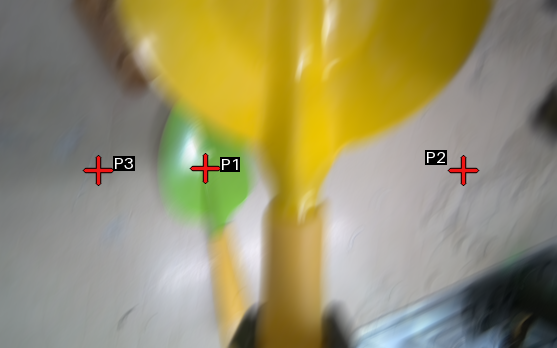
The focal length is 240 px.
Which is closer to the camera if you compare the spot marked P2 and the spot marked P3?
spot marked P3
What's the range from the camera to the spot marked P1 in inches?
8.0
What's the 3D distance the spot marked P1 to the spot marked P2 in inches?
12.2
